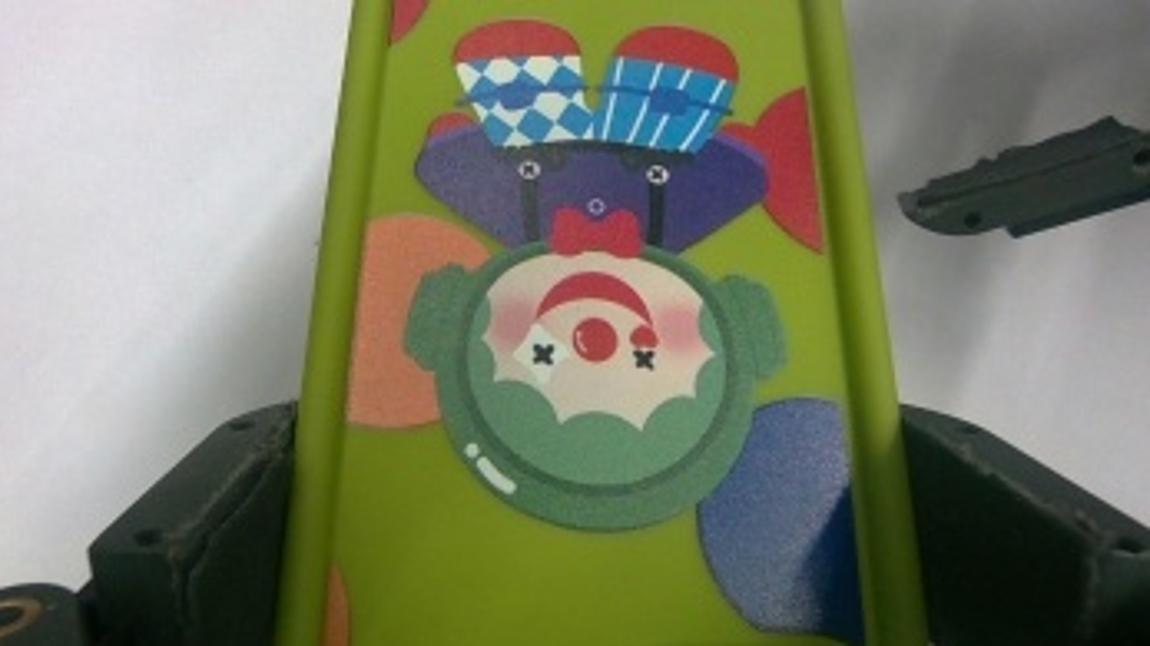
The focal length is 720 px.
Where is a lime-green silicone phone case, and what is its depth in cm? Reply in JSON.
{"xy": [601, 571], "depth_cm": 7.7}
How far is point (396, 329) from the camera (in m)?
0.085
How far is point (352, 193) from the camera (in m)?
0.090
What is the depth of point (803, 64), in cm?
9.9
